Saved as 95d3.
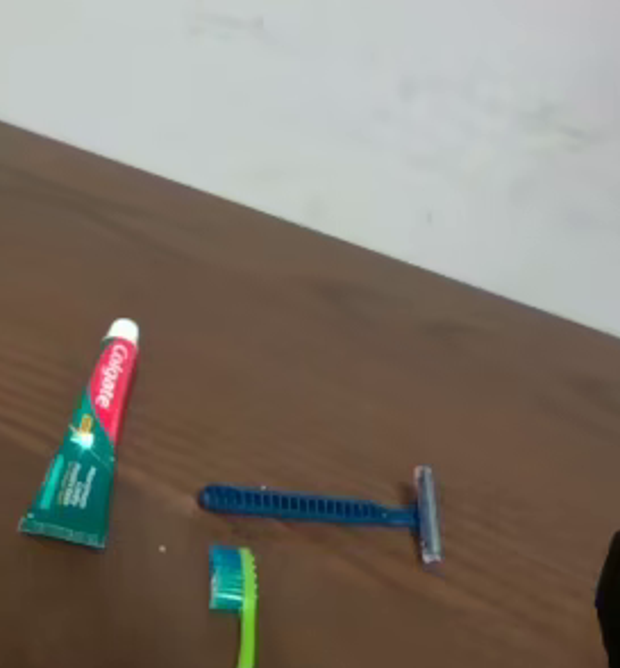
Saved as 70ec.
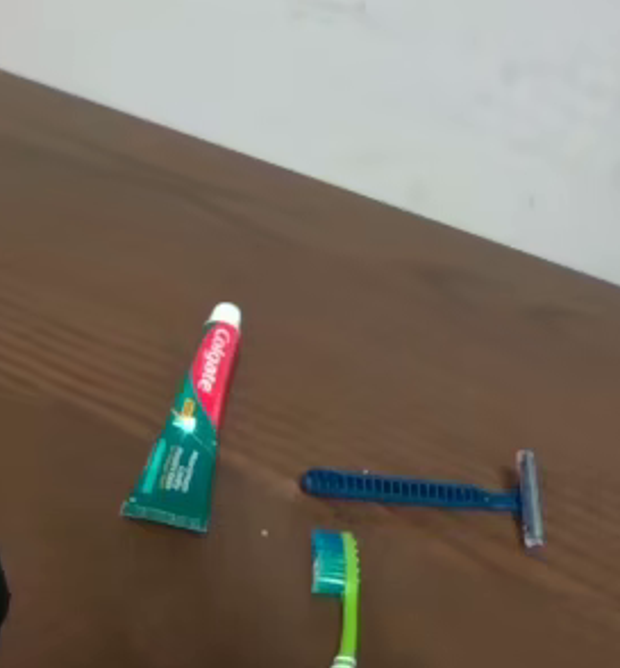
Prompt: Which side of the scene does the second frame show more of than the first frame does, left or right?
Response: left

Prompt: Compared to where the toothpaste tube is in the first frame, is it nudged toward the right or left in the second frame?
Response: right

